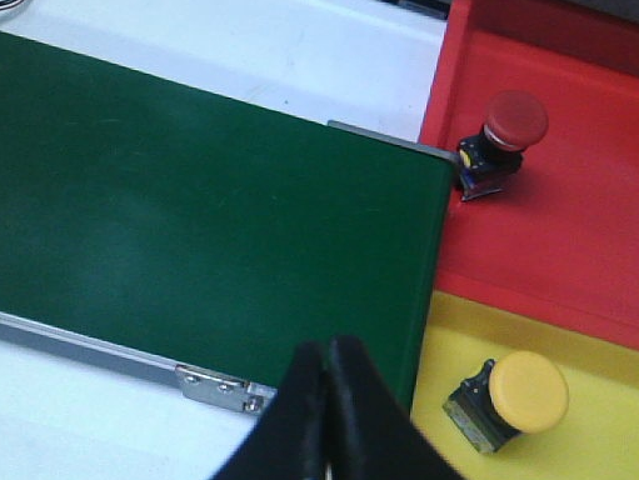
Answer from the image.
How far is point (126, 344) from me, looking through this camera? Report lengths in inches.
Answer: 11.3 inches
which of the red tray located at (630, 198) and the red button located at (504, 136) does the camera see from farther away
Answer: The red tray
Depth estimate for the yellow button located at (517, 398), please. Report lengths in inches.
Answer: 11.4 inches
